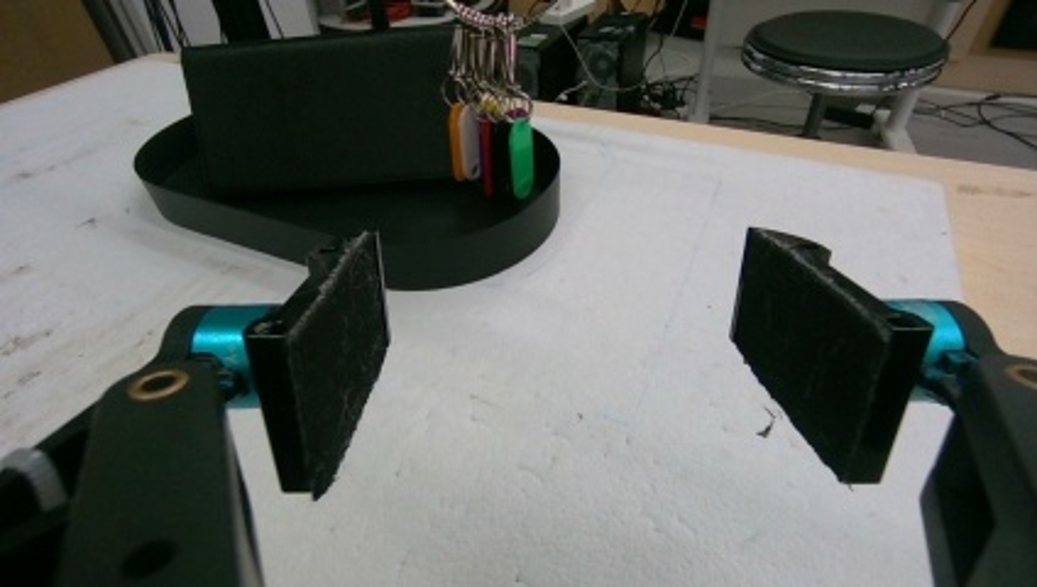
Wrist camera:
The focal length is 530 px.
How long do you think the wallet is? around 0.162 meters
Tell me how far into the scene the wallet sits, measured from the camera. It's about 0.335 meters away.
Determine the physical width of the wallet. I'd say 0.090 meters.
